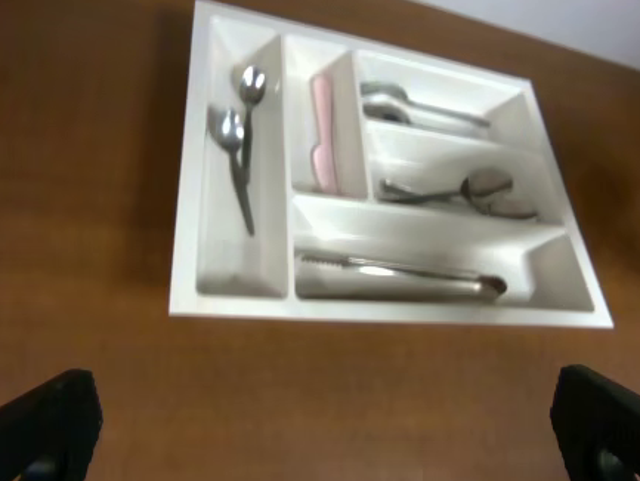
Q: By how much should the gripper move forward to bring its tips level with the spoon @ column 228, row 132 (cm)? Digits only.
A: 38.4
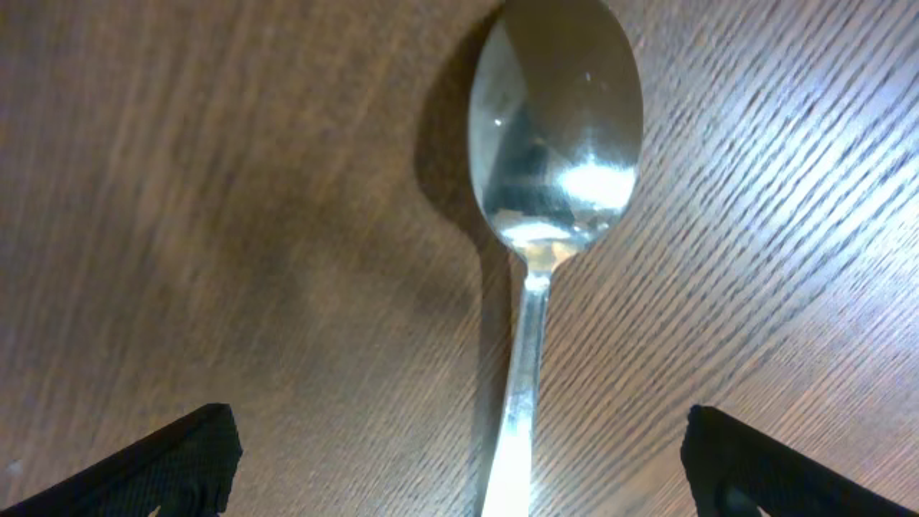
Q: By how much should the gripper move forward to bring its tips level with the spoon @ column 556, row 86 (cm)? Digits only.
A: 4.2
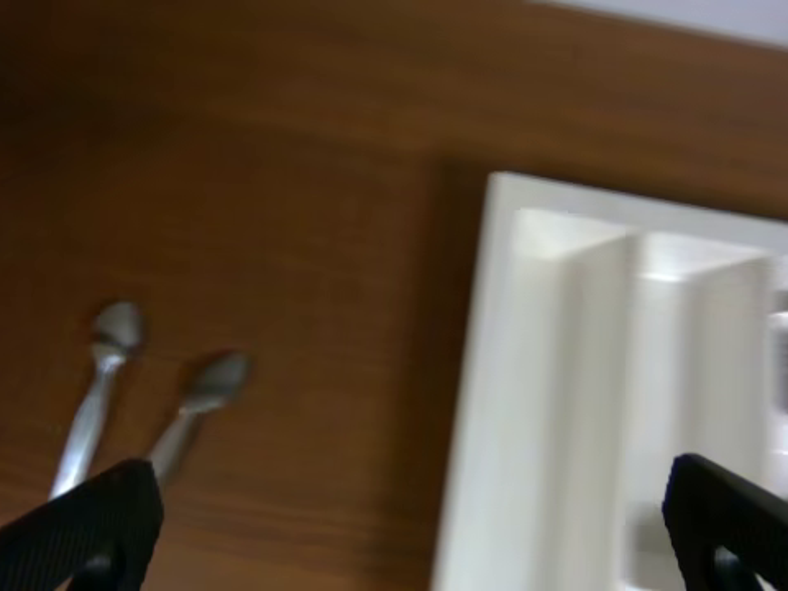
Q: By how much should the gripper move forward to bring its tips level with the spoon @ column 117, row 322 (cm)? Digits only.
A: 22.3
